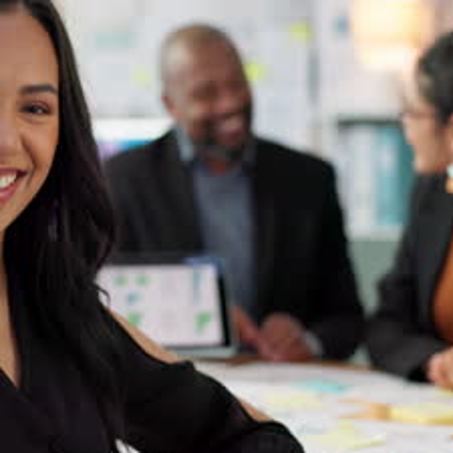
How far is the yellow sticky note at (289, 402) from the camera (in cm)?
264.5
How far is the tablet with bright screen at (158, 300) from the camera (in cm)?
294.9
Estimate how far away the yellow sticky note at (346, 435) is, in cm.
229.1
